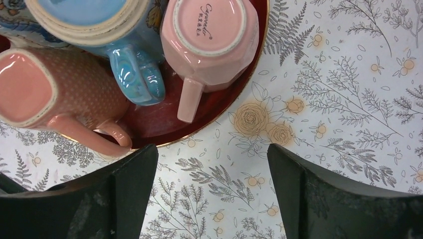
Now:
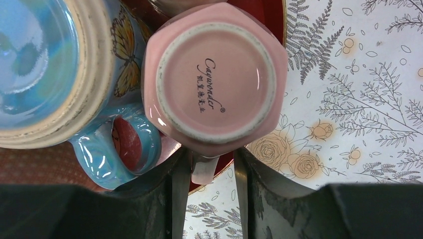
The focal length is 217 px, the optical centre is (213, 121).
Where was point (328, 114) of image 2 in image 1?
[301, 93]
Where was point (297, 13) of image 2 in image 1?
[279, 12]
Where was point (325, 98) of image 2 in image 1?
[298, 79]
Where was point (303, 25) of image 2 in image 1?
[284, 20]
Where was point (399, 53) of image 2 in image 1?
[356, 50]
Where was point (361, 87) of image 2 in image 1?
[327, 73]
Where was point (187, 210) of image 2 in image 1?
[178, 163]
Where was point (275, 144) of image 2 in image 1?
[256, 113]
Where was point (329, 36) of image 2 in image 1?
[303, 31]
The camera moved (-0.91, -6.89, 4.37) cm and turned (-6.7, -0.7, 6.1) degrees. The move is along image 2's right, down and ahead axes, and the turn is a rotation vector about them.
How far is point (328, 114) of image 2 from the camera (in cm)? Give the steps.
Match in image 1: (301, 93)
Lens distortion: small
With the camera's turn undone = (301, 93) rotated by (6.7, 0.7, -6.1) degrees = (301, 57)
Parallax in y = 57 − 114 = -57 px
Pixels from centre = 57 − 121 = -64 px
Depth = (focal length × move down − pixels from centre × move ahead) ÷ parallax = (217 × (-6.89) − (-64) × 4.37) ÷ (-57) = (-1495.13 − (-279.68)) ÷ (-57) = -1215.45 ÷ (-57) = 21.3 cm
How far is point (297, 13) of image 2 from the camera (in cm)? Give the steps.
Match in image 1: (279, 12)
Lens distortion: small
With the camera's turn undone = (279, 12) rotated by (6.7, 0.7, -6.1) degrees = (272, -30)
Parallax in y = -30 − 13 = -43 px
Pixels from centre = -30 − 121 = -151 px
Depth = (focal length × move down − pixels from centre × move ahead) ÷ parallax = (217 × (-6.89) − (-151) × 4.37) ÷ (-43) = (-1495.13 − (-659.87)) ÷ (-43) = -835.26 ÷ (-43) = 19.4 cm
